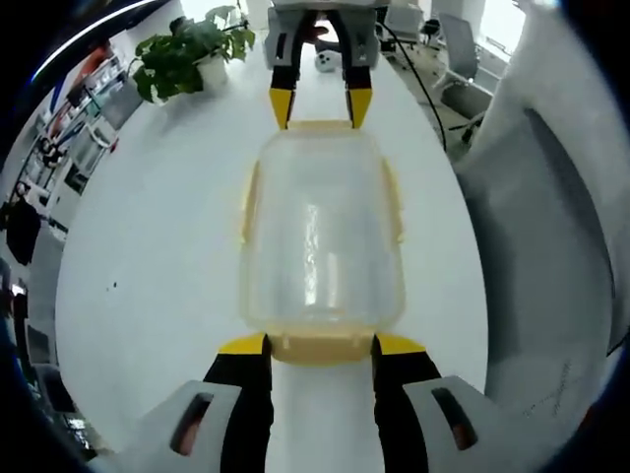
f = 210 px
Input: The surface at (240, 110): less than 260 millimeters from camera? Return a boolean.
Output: False
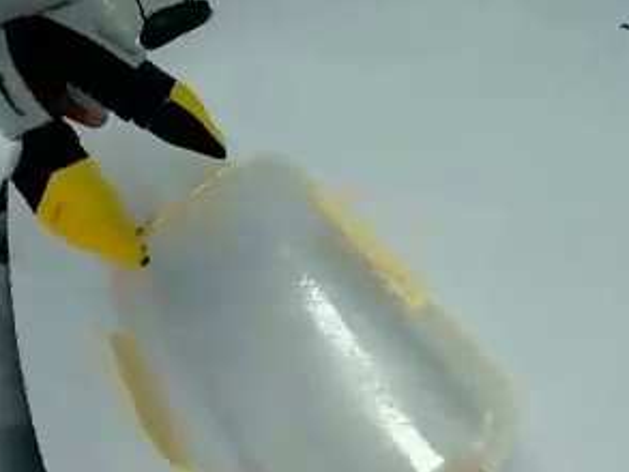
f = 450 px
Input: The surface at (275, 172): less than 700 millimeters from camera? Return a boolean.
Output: True
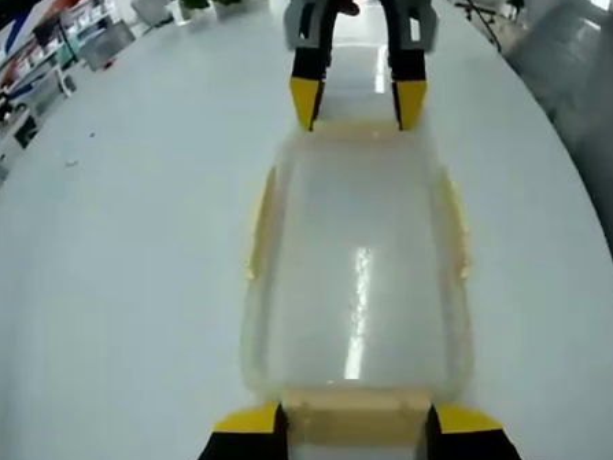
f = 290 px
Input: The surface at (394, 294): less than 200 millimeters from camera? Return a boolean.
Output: True
